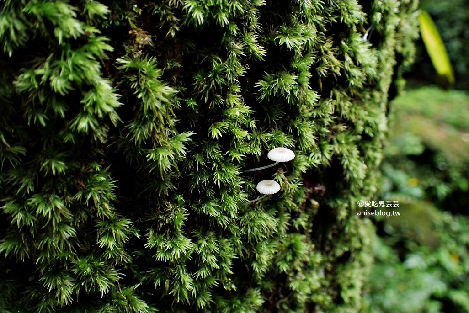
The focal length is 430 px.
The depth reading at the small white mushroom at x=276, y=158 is 16.7 cm.
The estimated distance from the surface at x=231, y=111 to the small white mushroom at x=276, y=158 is 2.6 cm.
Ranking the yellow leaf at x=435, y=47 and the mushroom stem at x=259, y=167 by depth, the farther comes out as the yellow leaf.
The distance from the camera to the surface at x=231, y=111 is 16.0 cm.
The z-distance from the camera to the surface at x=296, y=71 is 17.0 cm.
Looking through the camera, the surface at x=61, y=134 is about 13.9 cm away.
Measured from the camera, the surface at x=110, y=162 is 15.5 cm away.
